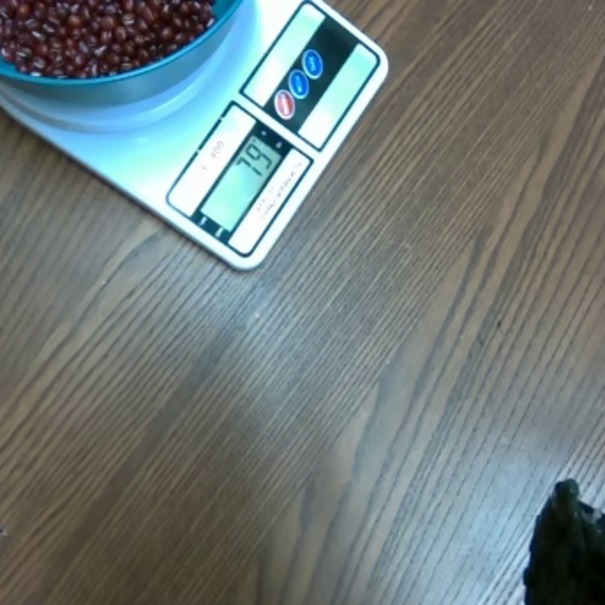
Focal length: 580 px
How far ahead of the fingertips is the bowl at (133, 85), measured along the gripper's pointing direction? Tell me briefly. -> The bowl at (133, 85): 19.5 centimeters.
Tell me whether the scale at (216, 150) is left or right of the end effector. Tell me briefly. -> From what I can see, left.
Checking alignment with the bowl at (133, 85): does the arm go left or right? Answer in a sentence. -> I'd say left.
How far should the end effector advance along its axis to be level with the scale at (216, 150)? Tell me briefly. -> 24.8 centimeters.
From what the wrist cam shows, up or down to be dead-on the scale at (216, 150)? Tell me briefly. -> Up, in the image.
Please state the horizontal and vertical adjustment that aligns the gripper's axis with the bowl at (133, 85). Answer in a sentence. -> Shift 5.9 centimeters left and 5.4 centimeters up.
